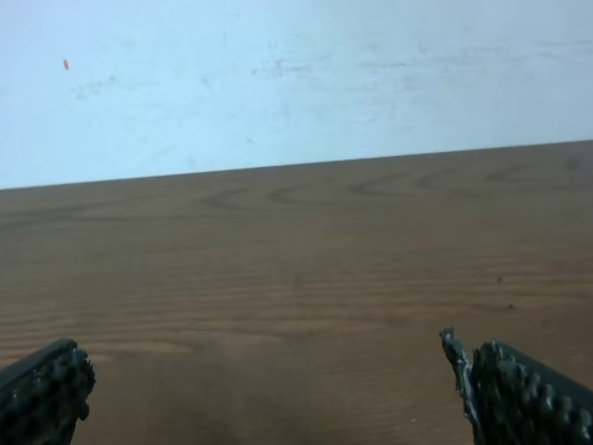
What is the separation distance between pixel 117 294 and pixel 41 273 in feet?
0.324

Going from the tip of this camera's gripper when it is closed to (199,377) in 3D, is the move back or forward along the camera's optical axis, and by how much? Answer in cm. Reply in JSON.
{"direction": "forward", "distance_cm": 19.2}

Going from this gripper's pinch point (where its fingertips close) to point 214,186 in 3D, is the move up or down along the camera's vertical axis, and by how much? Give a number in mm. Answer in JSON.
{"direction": "up", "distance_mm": 85}

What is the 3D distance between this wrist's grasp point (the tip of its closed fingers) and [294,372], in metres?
0.210

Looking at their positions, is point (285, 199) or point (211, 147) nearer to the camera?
point (285, 199)

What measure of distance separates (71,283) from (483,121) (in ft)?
2.023

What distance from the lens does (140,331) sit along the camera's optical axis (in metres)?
0.326

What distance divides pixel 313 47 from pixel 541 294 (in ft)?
1.320

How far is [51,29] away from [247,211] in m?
0.330

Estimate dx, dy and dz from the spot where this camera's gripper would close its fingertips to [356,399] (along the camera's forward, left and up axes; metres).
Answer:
(0.177, -0.044, -0.086)

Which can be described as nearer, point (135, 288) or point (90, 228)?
point (135, 288)

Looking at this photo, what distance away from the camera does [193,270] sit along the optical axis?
39.8 cm

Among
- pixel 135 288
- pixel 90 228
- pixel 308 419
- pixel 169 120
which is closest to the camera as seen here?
pixel 308 419

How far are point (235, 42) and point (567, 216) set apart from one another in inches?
18.16

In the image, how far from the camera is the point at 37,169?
56.0 centimetres

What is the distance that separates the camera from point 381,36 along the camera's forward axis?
551 mm

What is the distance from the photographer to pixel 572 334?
320 mm

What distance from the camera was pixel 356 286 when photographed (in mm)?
375

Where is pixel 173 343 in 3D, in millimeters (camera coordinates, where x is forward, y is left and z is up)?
(317, 98, -96)

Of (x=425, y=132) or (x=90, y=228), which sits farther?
(x=425, y=132)

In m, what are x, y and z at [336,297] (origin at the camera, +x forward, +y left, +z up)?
(0.361, -0.036, -0.067)

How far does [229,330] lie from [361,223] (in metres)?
0.213

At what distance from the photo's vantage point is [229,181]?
576 millimetres

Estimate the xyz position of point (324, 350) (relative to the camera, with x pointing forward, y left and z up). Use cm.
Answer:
(30.9, -2.1, -9.8)

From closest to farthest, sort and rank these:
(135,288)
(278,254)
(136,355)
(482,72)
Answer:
(136,355) → (135,288) → (278,254) → (482,72)

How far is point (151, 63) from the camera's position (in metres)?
0.518

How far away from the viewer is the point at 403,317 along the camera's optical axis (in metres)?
0.339
